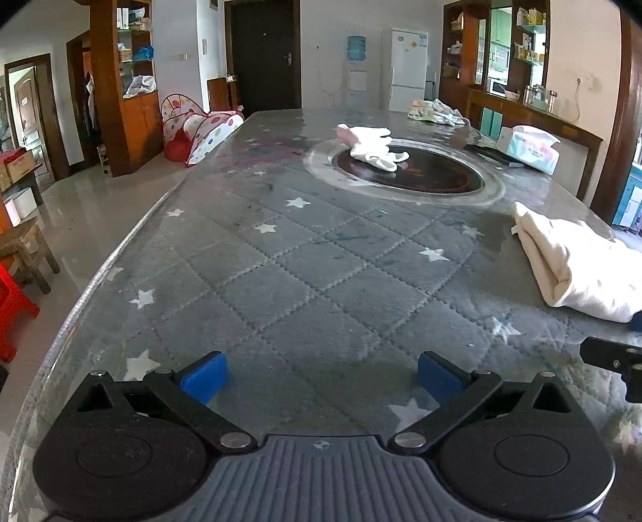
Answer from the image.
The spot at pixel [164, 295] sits 20.3 centimetres from the camera.
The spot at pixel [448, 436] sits 6.1 centimetres from the camera.
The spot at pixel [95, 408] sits 6.8 centimetres from the camera.
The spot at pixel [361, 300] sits 19.9 centimetres from the camera.
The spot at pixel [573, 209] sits 34.7 centimetres from the camera.
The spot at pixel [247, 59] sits 329.3 centimetres from the camera.
